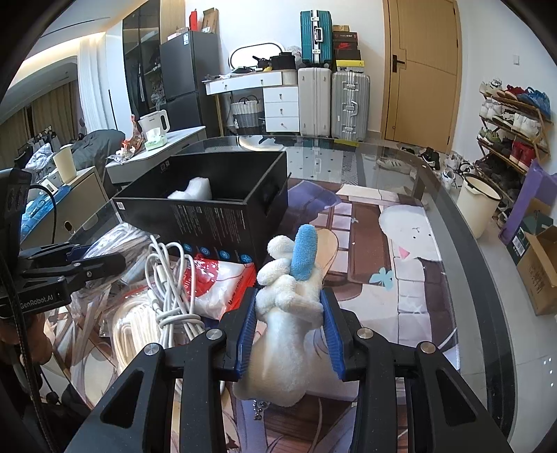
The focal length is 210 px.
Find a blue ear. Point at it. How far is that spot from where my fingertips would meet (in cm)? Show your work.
Where the fingertips would meet: pixel (290, 300), depth ≈ 12.9 cm
Blue ear: pixel (304, 253), depth ≈ 11.3 cm
Forward = object depth - fingertip depth = 11.3 - 12.9 = -1.6 cm
Right of the fingertips ≈ 0.7 cm
Down from the fingertips ≈ -3.0 cm
Straight-line distance = sqrt(forward^2 + right^2 + down^2) = sqrt((-1.6)^2 + 0.7^2 + (-3.0)^2) = 3.5 cm
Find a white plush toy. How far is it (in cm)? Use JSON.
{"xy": [289, 305], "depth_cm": 9.4}
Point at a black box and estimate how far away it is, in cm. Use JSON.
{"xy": [233, 227], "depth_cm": 16.0}
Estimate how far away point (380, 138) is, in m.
2.083
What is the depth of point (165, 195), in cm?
26.3
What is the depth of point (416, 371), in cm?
5.6
